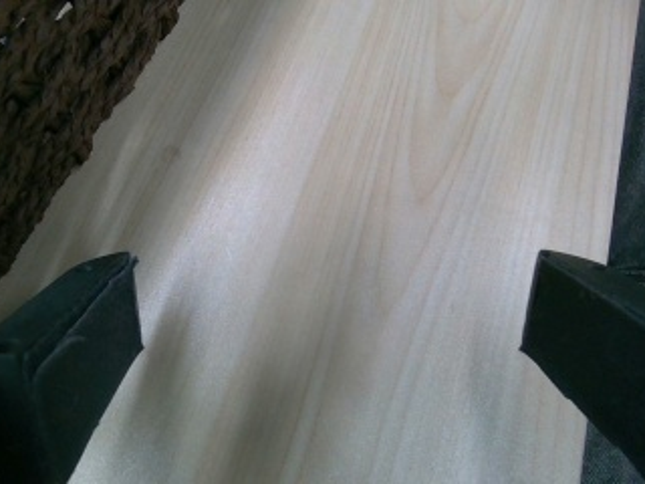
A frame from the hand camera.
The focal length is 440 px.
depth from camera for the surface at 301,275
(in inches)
5.2in
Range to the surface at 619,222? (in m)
0.279m
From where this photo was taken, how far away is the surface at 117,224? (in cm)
12.3cm
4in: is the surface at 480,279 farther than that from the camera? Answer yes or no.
yes
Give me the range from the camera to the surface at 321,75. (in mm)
153mm
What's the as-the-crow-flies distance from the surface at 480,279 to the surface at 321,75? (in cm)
8.7cm
